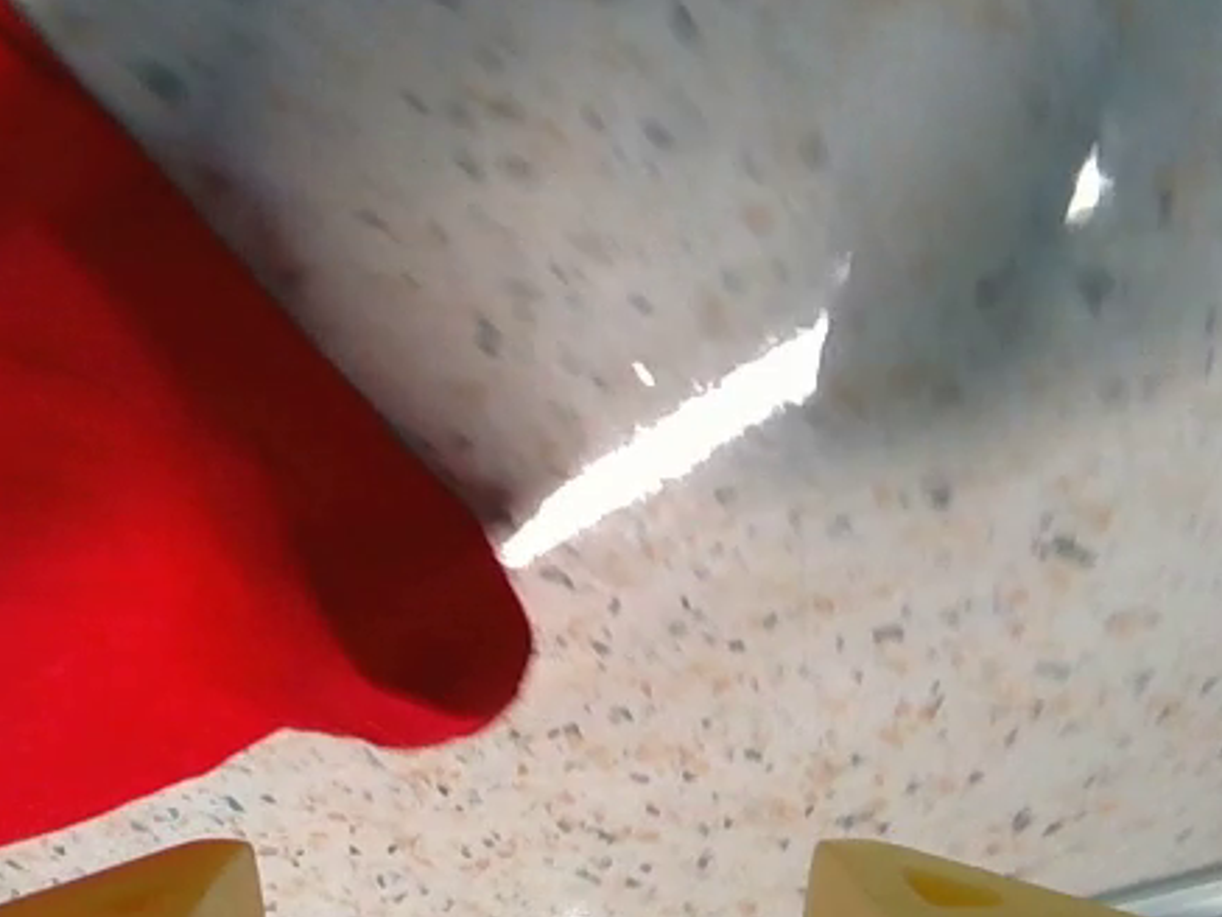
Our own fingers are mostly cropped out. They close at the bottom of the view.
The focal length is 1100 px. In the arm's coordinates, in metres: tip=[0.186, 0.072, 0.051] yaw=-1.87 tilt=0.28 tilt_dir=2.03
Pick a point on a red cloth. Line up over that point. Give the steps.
Red cloth: pixel (12, 518)
Spot straight below the gripper: (606, 561)
Gap right in the image ≈ -0.069 m
Gap up in the image ≈ 0.005 m
Image right, in the arm's axes = (cos(yaw), sin(yaw)) = (cos(-1.87), sin(-1.87)) = (-0.295, -0.956)
Image up, in the arm's axes = (-sin(yaw), cos(yaw)) = (0.956, -0.295)
Move = gap right · image right + gap up · image up = -0.069 · (-0.295, -0.956) + 0.005 · (0.956, -0.295) = (0.025, 0.064) m
New position = tip + move = (0.186, 0.072) + (0.025, 0.064) = (0.211, 0.136) m
Distance to move = √(0.025² + 0.064²) = 0.069 m
Already lined up (within 0.02 m)? 0.069 ≥ 0.02, so no
